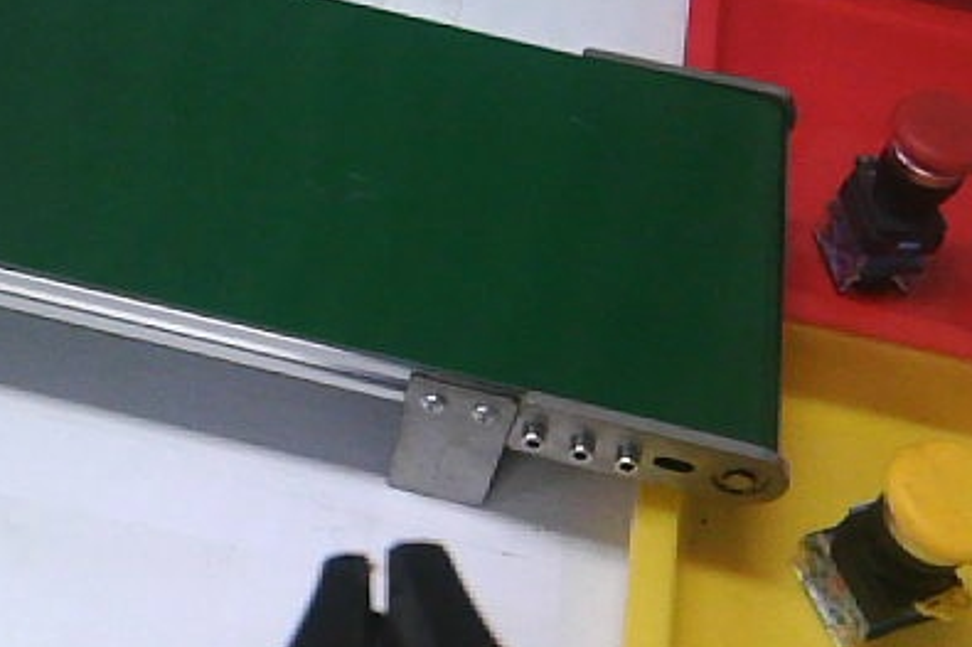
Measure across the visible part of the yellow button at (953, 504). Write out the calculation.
True size ≈ 3.5 cm
Opposite edges: (953, 444), (953, 564)
Size in the image = 564 - 444 = 120 px
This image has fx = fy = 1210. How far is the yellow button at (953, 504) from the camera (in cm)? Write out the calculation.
Depth = focal length × true size / size in the image = 1210 × 3.5 / 120 = 35.3 cm
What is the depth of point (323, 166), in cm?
39.6
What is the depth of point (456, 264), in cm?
37.9
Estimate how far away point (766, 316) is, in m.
0.38
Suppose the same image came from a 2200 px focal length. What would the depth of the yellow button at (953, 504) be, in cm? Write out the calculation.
Depth = focal length × true size / size in the image = 2200 × 3.5 / 120 = 64.2 cm
